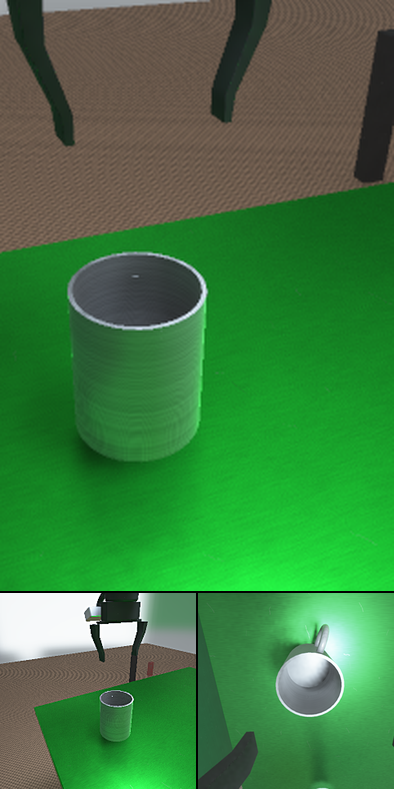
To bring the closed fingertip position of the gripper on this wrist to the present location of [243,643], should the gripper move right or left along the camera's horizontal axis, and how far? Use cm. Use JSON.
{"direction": "left", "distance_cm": 11.9}

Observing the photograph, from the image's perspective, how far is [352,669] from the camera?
1.003 ft

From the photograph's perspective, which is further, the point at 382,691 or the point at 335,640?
the point at 382,691

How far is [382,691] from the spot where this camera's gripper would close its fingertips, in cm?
27.5

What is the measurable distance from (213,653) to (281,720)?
19.4 centimetres

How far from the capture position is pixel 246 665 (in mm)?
316

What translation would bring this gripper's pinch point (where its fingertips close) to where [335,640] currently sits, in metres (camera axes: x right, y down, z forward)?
(0.055, -0.128, 0.183)

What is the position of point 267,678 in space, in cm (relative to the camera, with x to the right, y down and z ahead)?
(-5.7, -2.6, 32.3)

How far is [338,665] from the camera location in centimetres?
30.4

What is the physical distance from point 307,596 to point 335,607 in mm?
52

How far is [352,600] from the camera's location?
0.26 m

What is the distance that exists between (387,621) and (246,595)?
25.2 cm

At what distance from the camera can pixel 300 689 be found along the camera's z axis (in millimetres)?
301

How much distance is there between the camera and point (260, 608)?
275mm

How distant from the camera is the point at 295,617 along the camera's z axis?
276mm

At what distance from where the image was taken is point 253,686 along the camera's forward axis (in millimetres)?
332

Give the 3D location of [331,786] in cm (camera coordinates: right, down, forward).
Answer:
(10.2, 27.7, 44.0)

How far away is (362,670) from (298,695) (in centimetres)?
14.4

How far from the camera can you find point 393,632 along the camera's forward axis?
0.900 feet

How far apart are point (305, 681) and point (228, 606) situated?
19.0 centimetres

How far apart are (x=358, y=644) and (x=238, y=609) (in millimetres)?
226

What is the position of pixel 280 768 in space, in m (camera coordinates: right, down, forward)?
(-0.042, 0.208, 0.420)
